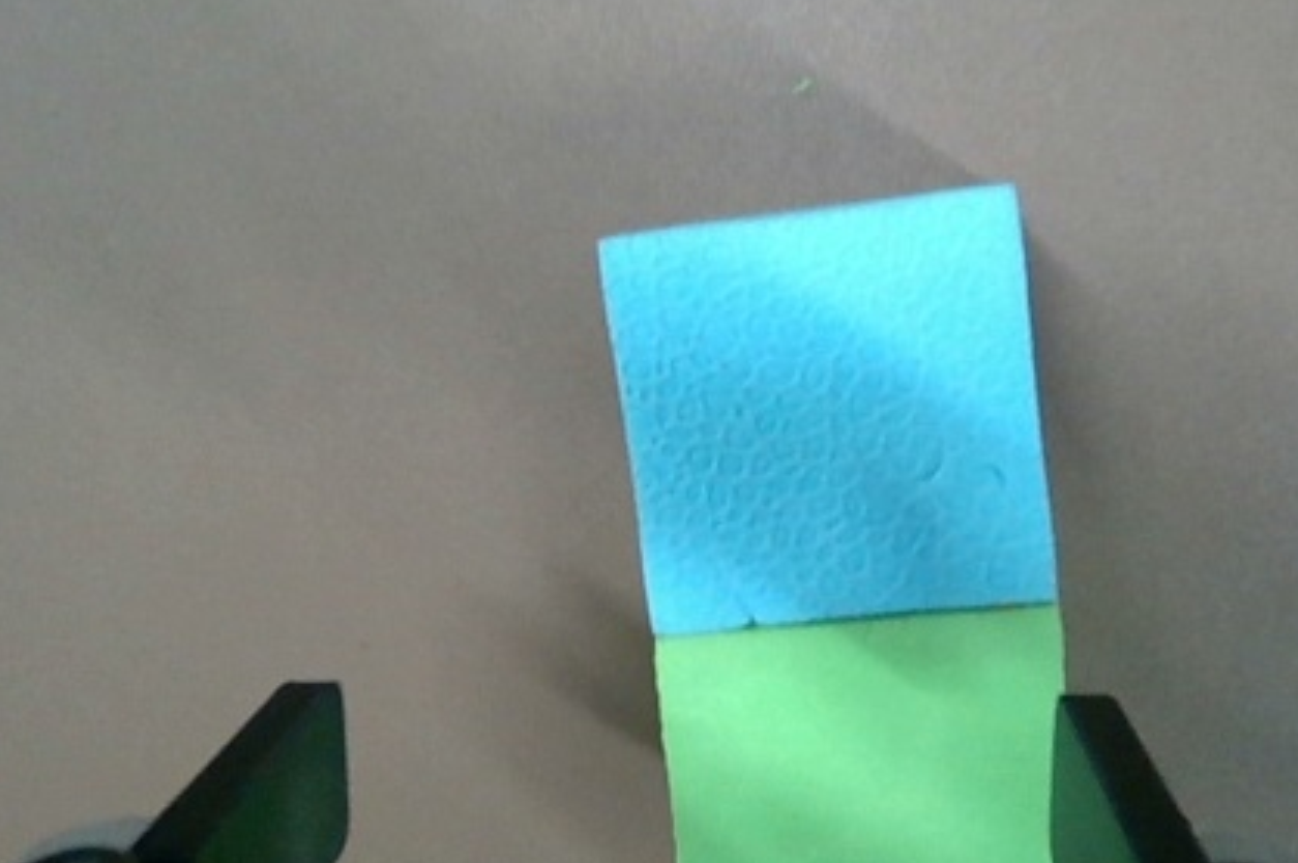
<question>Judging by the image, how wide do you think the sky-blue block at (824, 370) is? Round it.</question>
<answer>6 centimetres</answer>
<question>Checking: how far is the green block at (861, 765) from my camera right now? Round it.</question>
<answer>18 centimetres</answer>
